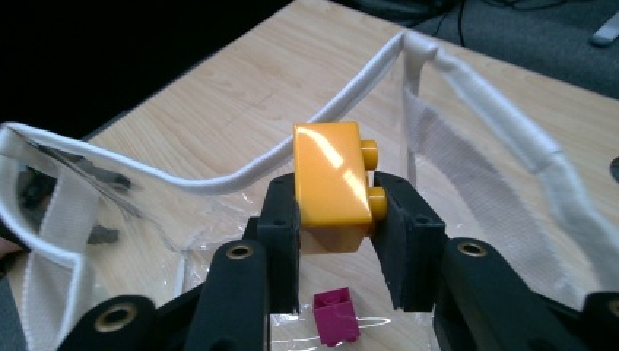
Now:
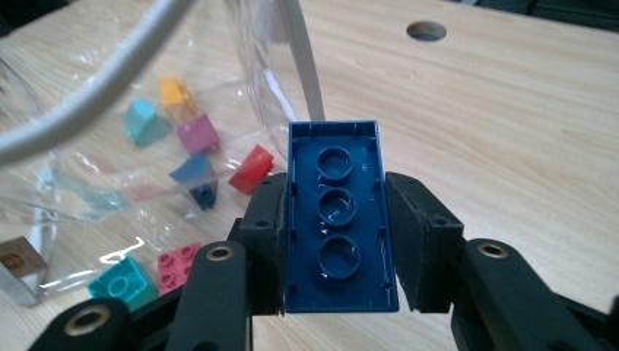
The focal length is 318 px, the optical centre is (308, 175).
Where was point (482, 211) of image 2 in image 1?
out of view
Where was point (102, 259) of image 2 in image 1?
out of view
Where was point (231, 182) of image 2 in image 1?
out of view
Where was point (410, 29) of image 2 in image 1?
[613, 164]
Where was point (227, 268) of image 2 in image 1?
on the gripper
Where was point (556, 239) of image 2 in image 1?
out of view
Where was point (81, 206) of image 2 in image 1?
out of view
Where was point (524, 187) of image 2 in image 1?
out of view
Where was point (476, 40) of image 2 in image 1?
out of view
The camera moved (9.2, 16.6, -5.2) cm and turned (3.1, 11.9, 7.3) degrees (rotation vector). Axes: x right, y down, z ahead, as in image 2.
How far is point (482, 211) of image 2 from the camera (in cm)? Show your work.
Match in image 1: out of view, so can't triangulate
Depth ≈ 25.0 cm
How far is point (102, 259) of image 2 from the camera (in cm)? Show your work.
Match in image 1: out of view, so can't triangulate
Depth ≈ 25.0 cm
